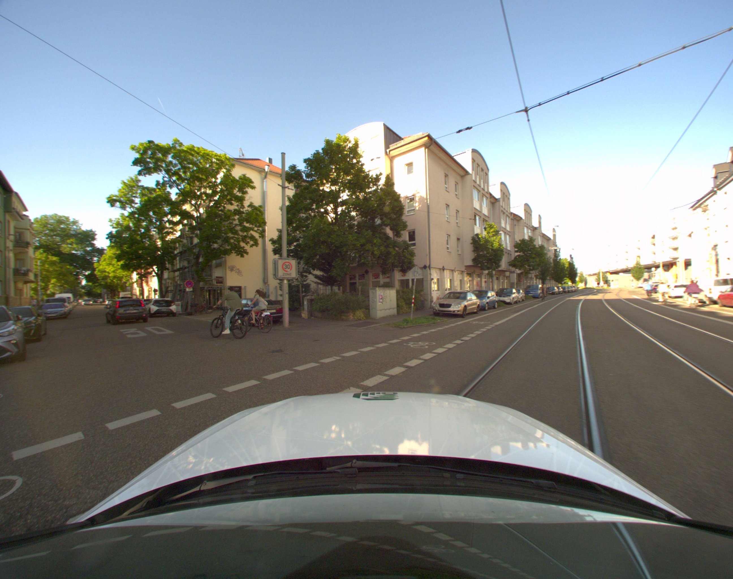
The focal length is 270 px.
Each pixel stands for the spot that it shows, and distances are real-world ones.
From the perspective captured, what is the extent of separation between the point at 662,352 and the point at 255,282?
28674 mm

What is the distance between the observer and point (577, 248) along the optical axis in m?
31.9

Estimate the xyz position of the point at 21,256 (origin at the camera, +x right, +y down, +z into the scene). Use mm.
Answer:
(-43599, -3868, 34157)

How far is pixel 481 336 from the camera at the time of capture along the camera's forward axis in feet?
28.4

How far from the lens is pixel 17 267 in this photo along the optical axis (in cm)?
3386

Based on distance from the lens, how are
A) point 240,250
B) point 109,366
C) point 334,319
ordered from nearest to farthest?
point 109,366
point 334,319
point 240,250

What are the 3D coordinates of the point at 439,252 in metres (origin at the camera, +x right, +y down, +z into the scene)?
(5.70, -2.92, 22.89)

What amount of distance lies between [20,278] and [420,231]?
4729 centimetres

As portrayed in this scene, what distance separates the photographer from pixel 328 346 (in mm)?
7669

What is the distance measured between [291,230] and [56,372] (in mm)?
13886

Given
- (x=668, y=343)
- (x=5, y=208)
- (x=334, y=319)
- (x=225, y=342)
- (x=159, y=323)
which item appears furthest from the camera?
(x=5, y=208)

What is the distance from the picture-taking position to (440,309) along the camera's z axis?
50.3 feet

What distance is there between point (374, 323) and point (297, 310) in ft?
22.8

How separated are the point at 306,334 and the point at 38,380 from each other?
6.36m

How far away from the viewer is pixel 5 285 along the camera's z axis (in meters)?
28.7

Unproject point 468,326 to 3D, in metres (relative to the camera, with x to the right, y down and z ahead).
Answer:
(3.95, 1.56, 11.19)

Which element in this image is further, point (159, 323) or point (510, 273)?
point (510, 273)

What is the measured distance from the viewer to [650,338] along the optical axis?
24.4 ft

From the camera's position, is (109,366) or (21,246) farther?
(21,246)

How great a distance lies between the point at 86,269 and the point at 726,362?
116654 millimetres

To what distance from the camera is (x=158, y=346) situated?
8.56 m

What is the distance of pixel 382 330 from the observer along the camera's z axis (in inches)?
446
